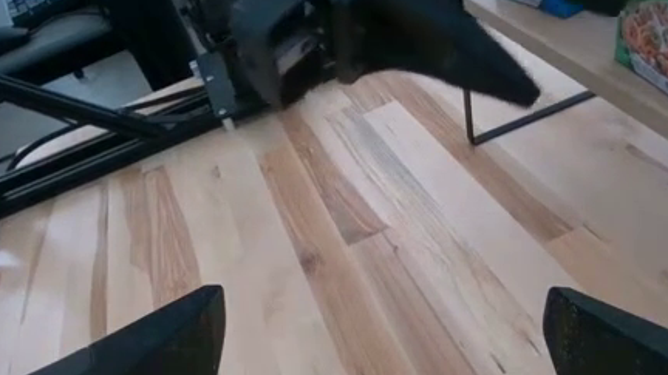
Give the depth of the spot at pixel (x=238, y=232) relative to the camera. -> 49.1 centimeters
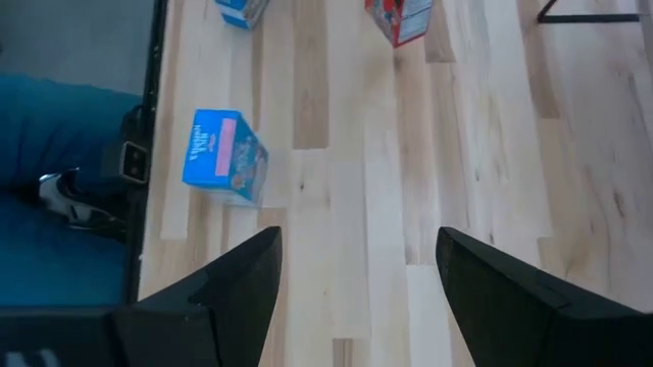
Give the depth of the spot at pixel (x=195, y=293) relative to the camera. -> 6.2 centimeters
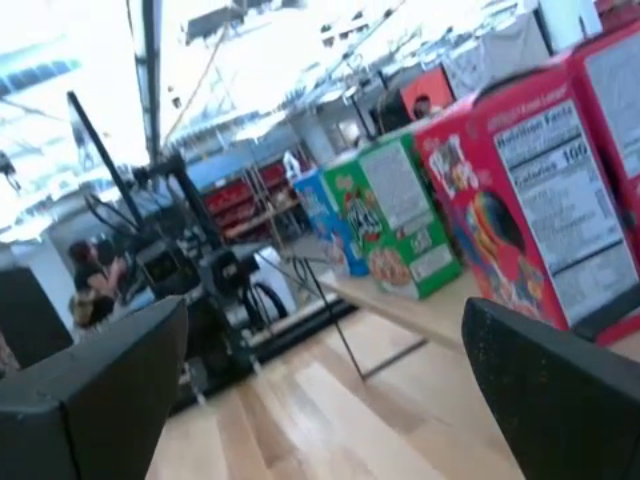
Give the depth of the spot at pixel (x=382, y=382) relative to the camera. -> 54.5 centimeters
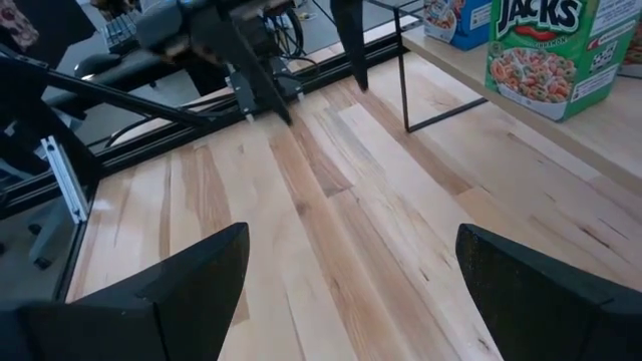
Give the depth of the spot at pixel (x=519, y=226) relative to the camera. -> 34.3 centimeters
